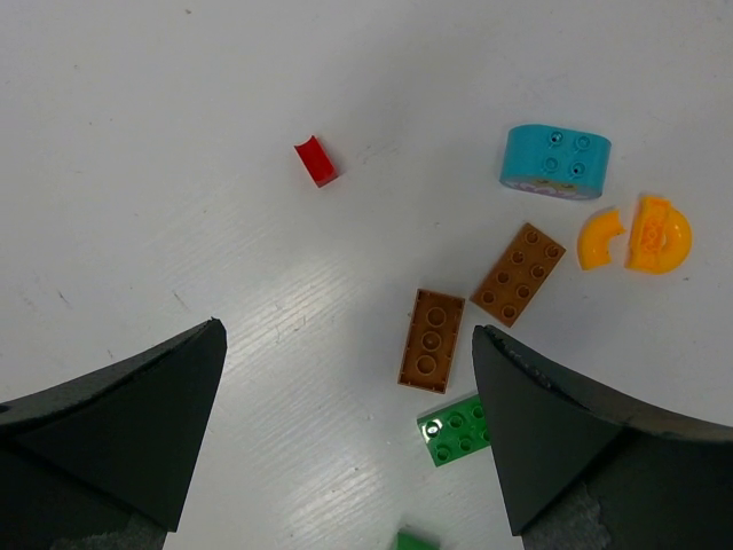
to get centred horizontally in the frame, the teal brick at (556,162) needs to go left.
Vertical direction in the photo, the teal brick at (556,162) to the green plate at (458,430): down.
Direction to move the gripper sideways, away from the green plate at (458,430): left.
